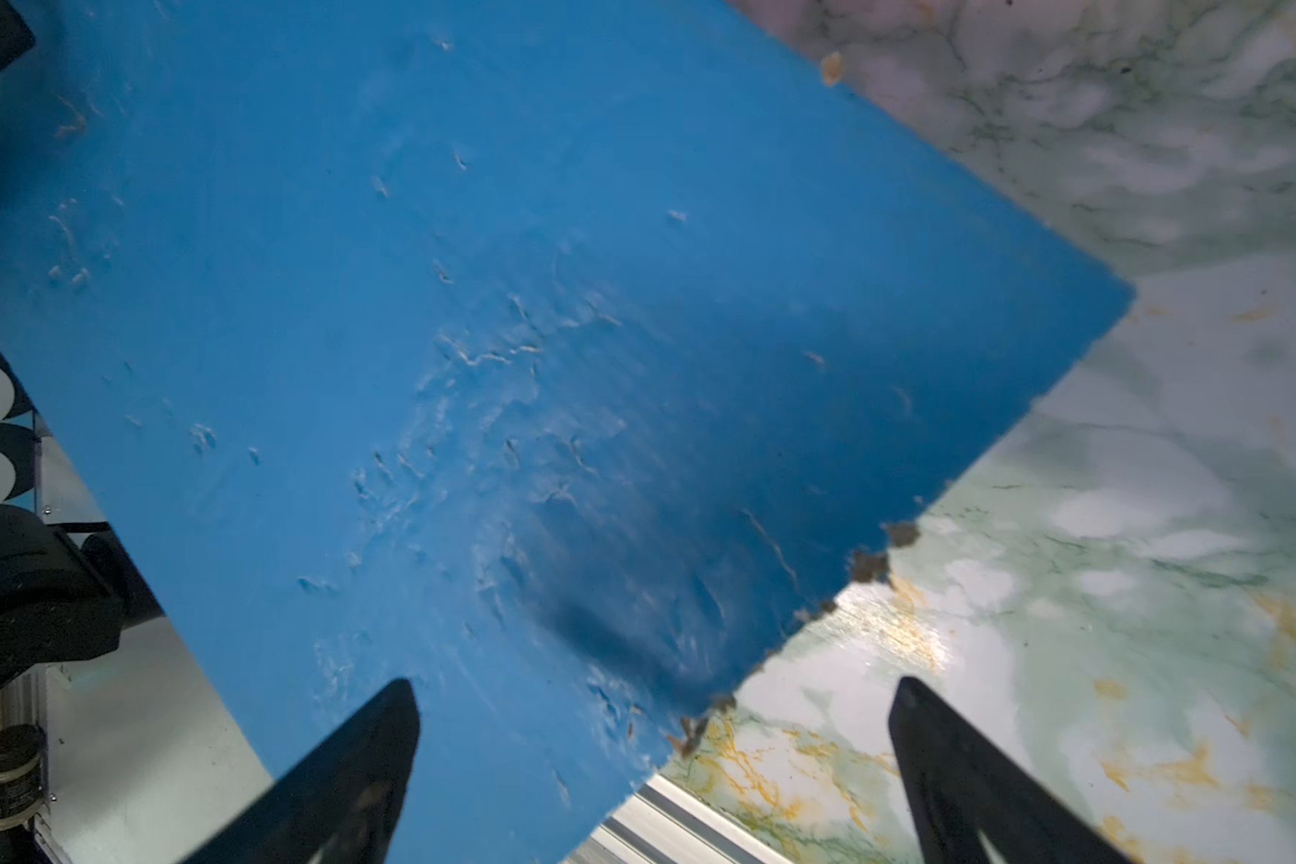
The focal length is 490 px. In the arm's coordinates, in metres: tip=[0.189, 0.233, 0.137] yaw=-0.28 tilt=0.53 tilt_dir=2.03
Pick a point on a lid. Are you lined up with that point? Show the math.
Lid: pixel (445, 303)
Spot straight below the gripper: (657, 684)
Gap right in the image ≈ -0.054 m
Gap up in the image ≈ 0.076 m
Image right, in the arm's axes = (cos(yaw), sin(yaw)) = (cos(-0.28), sin(-0.28)) = (0.961, -0.276)
Image up, in the arm's axes = (-sin(yaw), cos(yaw)) = (0.276, 0.961)
Move = gap right · image right + gap up · image up = -0.054 · (0.961, -0.276) + 0.076 · (0.276, 0.961) = (-0.031, 0.088) m
Goal = tip + move = (0.189, 0.233) + (-0.031, 0.088) = (0.158, 0.321) m
Distance to move = √((-0.031)² + 0.088²) = 0.093 m
Lined up (within 0.02 m)? 0.093 ≥ 0.02, so no
